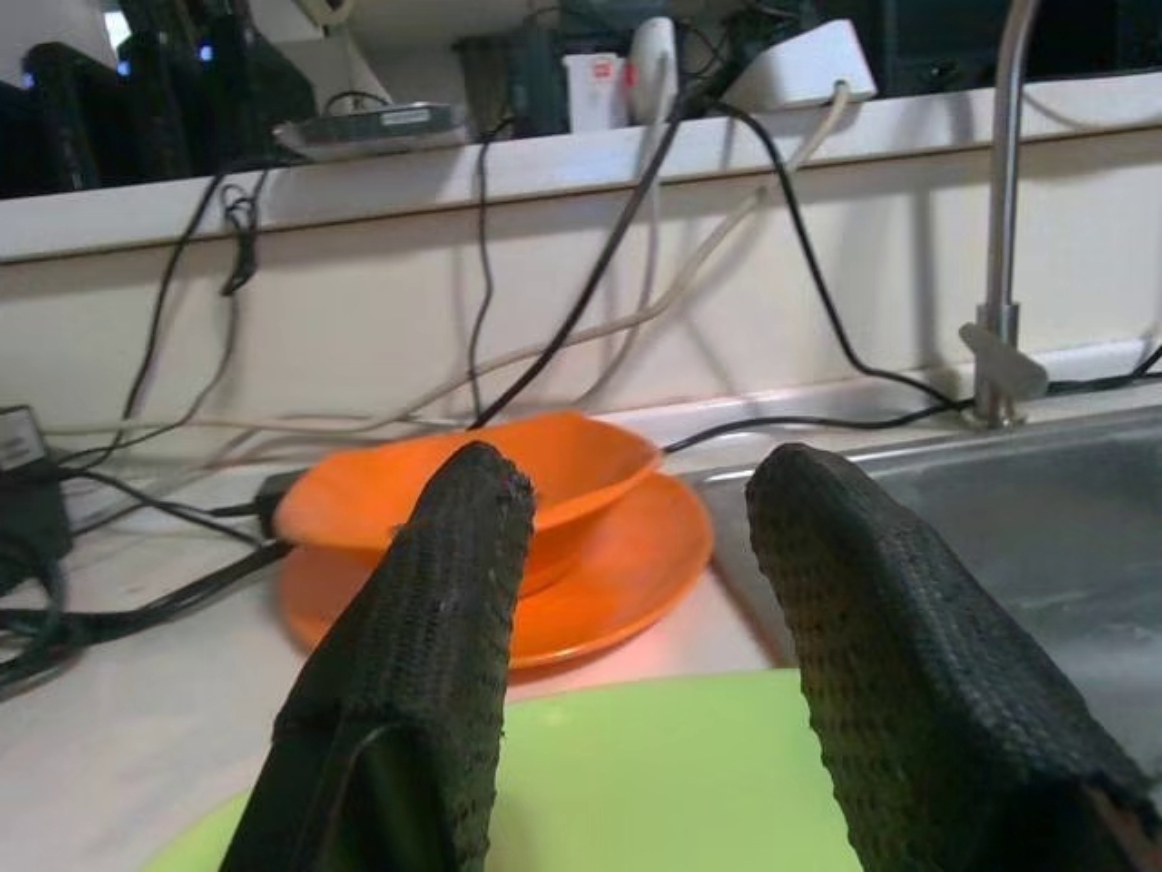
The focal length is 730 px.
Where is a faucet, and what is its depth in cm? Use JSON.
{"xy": [1010, 376], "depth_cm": 49.4}
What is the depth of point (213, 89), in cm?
52.2
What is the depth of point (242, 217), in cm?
46.0
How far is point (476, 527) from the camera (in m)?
0.080
